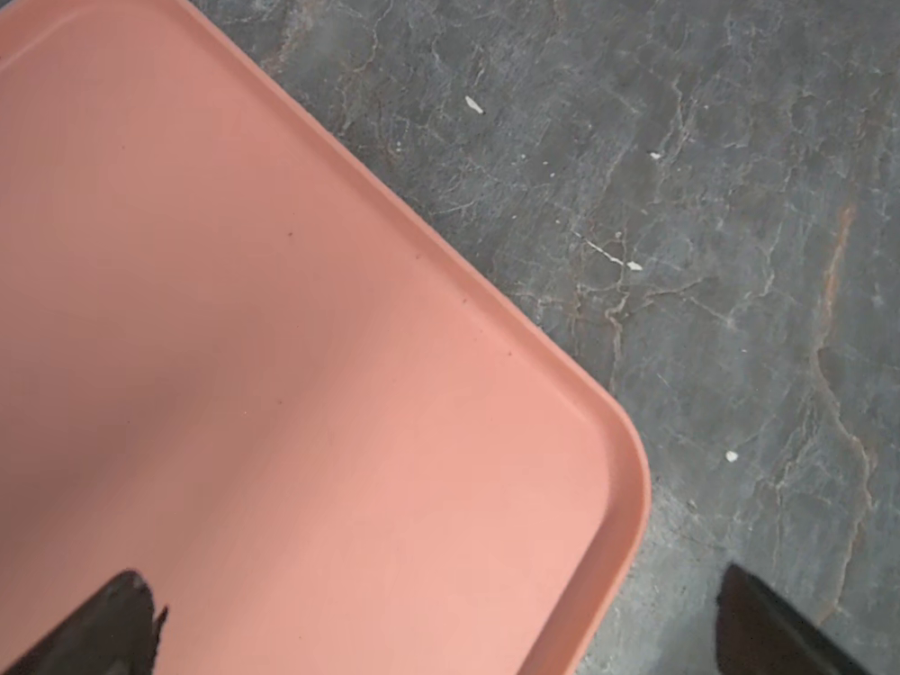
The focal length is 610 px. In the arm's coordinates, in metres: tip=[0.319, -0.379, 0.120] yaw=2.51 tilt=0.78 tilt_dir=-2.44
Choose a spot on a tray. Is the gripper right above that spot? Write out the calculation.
Tray: at (74, 332)
Spot straight below the gripper: (353, 520)
Gap right in the image ≈ -0.090 m
Gap up in the image ≈ 0.054 m
Image right, in the arm's axes = (cos(yaw), sin(yaw)) = (cos(2.51), sin(2.51)) = (-0.807, 0.590)
Image up, in the arm's axes = (-sin(yaw), cos(yaw)) = (-0.590, -0.807)
Move = gap right * image right + gap up * image up = -0.090 * (-0.807, 0.590) + 0.054 * (-0.590, -0.807) = (0.041, -0.097) m
Target = tip + move = (0.319, -0.379) + (0.041, -0.097) = (0.360, -0.476) m
Length of the move = sqrt(0.041^2 + (-0.097)^2) = 0.105 m
Lined up (within 0.02 m)? 0.105 >= 0.02, so no
